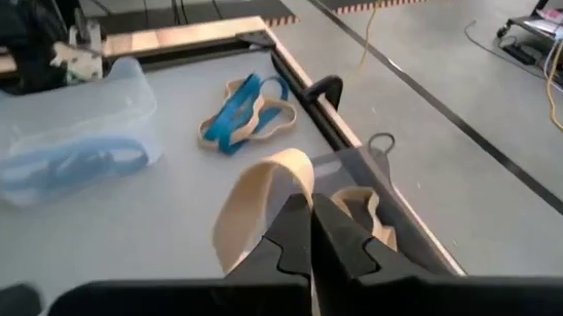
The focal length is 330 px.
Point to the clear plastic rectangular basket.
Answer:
(51, 130)

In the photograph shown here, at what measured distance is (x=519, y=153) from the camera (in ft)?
5.811

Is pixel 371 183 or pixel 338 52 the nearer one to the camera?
pixel 371 183

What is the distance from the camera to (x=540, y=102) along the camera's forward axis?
2.119m

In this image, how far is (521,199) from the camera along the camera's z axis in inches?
61.07

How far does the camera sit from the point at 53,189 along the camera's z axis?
38.4 cm

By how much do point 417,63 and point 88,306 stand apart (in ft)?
8.628

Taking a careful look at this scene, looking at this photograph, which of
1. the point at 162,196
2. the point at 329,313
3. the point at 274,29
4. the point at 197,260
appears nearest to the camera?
the point at 329,313

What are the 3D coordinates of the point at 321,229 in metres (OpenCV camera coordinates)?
(0.010, 0.018, 0.085)

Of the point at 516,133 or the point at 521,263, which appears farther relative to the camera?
the point at 516,133

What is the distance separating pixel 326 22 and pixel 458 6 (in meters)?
1.390

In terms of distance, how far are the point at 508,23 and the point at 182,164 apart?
3.138 meters

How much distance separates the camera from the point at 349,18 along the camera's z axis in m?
2.819

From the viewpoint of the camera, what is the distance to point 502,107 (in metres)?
2.055

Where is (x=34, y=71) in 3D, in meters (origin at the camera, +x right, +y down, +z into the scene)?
(-0.351, -0.123, 0.466)

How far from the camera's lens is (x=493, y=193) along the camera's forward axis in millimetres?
1566

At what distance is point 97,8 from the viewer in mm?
2653

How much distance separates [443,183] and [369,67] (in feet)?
3.417
